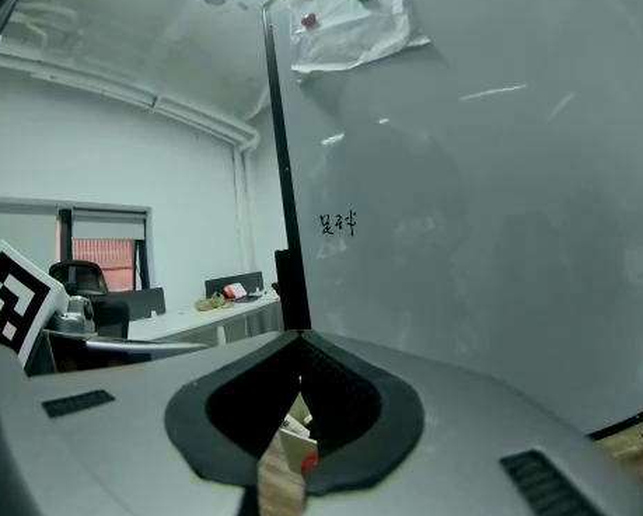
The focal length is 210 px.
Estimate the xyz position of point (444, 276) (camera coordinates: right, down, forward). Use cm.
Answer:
(13.0, 2.2, 21.2)

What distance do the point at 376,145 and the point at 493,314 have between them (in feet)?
0.747

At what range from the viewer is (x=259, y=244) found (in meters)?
2.673

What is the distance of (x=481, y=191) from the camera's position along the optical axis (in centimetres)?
18.6

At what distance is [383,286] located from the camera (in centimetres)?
24.3

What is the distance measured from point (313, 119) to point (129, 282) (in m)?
2.471

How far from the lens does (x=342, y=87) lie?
232 mm

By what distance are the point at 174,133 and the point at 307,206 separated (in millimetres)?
2617

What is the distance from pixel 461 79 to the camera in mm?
170

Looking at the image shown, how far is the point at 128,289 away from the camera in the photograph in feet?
5.528

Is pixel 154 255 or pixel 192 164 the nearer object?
pixel 154 255

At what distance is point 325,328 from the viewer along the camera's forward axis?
28.1 cm

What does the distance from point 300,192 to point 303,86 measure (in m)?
0.168

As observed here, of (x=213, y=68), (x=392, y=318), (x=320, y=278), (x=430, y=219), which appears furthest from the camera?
(x=213, y=68)

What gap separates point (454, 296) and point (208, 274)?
2.368 m

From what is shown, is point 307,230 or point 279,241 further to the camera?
point 279,241

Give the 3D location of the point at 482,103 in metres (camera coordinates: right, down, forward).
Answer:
(0.181, -0.161, 0.167)

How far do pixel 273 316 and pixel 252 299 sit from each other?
0.527 metres

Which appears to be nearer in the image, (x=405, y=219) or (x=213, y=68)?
(x=405, y=219)

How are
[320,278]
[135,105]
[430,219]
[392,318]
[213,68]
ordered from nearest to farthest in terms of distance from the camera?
[430,219] < [392,318] < [320,278] < [135,105] < [213,68]

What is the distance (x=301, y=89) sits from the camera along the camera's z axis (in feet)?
0.847

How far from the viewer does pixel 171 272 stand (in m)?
1.802

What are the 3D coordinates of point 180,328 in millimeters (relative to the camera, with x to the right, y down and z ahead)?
(-967, 517, 1275)
